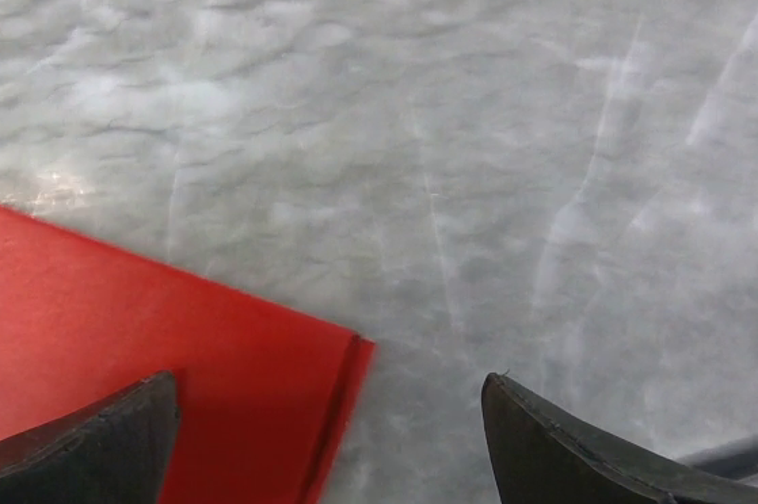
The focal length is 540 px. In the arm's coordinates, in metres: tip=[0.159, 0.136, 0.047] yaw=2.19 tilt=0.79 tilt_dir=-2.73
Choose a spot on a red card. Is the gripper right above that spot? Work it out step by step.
Red card: at (31, 317)
Where the gripper would land: (319, 375)
Offset right in the image ≈ -0.079 m
Offset up in the image ≈ 0.020 m
Image right, in the arm's axes = (cos(yaw), sin(yaw)) = (cos(2.19), sin(2.19)) = (-0.580, 0.814)
Image up, in the arm's axes = (-sin(yaw), cos(yaw)) = (-0.814, -0.580)
Move = offset right × image right + offset up × image up = -0.079 × (-0.580, 0.814) + 0.020 × (-0.814, -0.580) = (0.030, -0.076) m
New position = tip + move = (0.159, 0.136) + (0.030, -0.076) = (0.189, 0.060) m
Length of the move = √(0.030² + (-0.076)²) = 0.082 m
Lined up (within 0.02 m)? 0.082 ≥ 0.02, so no
